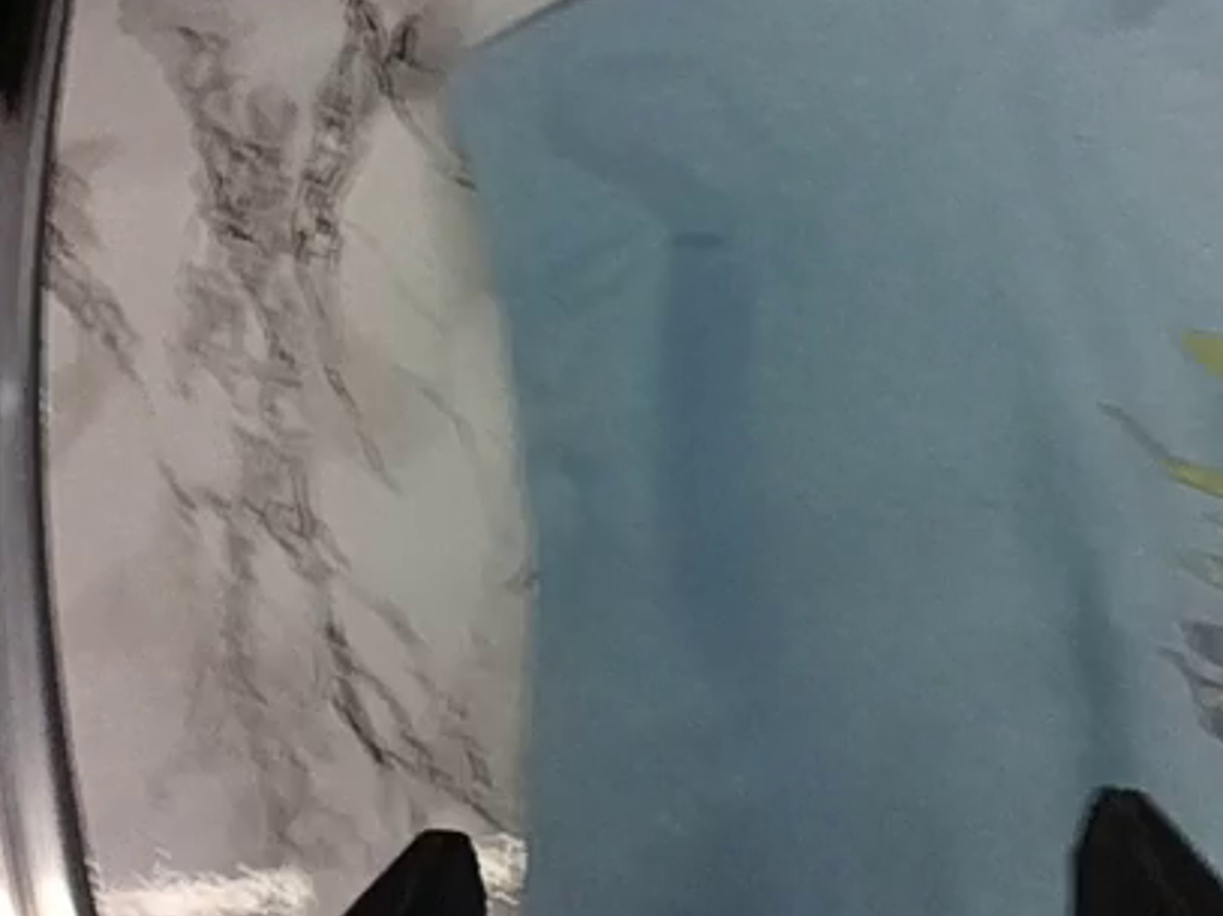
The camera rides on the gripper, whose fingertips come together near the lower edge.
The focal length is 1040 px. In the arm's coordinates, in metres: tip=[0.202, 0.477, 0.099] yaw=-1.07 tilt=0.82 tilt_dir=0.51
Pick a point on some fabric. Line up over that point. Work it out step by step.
Fabric: at (1083, 361)
Spot straight below the gripper: (758, 814)
Gap right in the image ~ 0.068 m
Gap up in the image ~ 0.086 m
Image right, in the arm's axes = (cos(yaw), sin(yaw)) = (cos(-1.07), sin(-1.07)) = (0.480, -0.877)
Image up, in the arm's axes = (-sin(yaw), cos(yaw)) = (0.877, 0.480)
Move = gap right * image right + gap up * image up = 0.068 * (0.480, -0.877) + 0.086 * (0.877, 0.480) = (0.108, -0.018) m
Target = tip + move = (0.202, 0.477) + (0.108, -0.018) = (0.310, 0.459) m
Length of the move = sqrt(0.108**2 + (-0.018)**2) = 0.109 m
Lined up before the move (within 0.02 m)? 0.109 >= 0.02, so no
